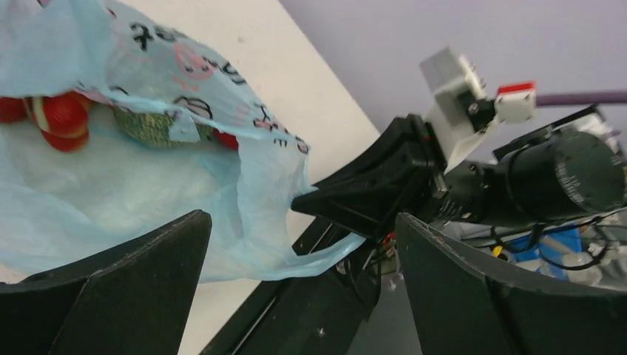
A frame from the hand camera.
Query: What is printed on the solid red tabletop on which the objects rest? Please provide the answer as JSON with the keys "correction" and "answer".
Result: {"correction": "The tabletop is not red; it is a pale, whitish colour.", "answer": "No print is evident on the tabletop."}
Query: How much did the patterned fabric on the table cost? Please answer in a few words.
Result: The photo cannot show its price.
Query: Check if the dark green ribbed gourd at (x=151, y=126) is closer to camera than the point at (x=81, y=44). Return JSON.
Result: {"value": false}
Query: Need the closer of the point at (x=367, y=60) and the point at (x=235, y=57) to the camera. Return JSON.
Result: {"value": "point at (x=235, y=57)"}
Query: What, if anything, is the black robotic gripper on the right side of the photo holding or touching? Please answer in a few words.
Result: The edge of a light blue cloth.
